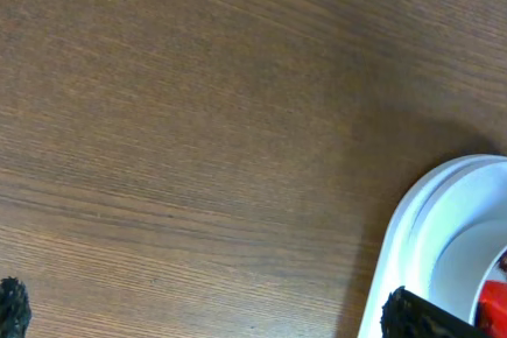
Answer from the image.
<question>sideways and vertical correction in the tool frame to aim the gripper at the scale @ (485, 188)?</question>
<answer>0.185 m right, then 0.049 m down</answer>
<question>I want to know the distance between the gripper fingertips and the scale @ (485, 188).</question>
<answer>0.245 m</answer>
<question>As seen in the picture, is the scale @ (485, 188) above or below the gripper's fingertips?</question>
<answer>above</answer>
